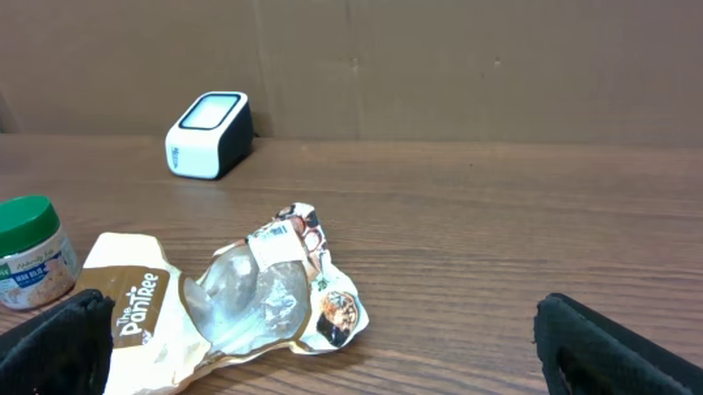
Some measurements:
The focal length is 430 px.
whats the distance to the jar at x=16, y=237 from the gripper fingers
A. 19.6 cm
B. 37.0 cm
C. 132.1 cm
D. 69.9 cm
B
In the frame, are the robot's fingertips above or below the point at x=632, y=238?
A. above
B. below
B
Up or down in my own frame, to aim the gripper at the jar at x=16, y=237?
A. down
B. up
A
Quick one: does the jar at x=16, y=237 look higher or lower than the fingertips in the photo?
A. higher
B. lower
A
